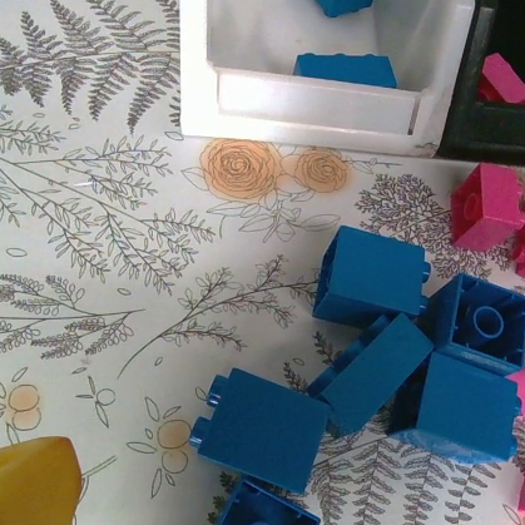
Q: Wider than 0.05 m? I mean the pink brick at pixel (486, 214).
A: no
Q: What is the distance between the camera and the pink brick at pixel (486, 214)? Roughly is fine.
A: 0.22 m
